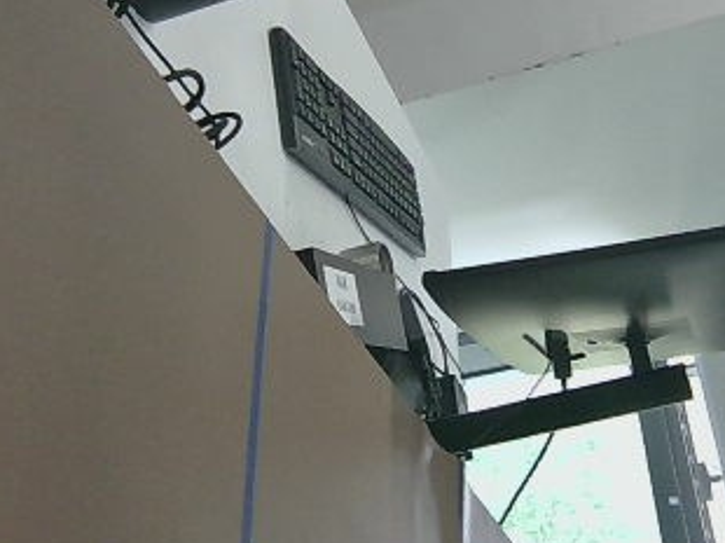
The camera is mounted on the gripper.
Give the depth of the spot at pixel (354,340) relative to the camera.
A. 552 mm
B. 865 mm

B

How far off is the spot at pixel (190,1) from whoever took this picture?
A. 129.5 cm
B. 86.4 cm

B

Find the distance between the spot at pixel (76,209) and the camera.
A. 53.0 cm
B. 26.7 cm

A

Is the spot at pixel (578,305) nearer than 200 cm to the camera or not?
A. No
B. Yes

B

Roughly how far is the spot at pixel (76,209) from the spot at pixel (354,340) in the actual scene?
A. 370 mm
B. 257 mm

A

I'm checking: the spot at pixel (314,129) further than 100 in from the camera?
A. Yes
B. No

B

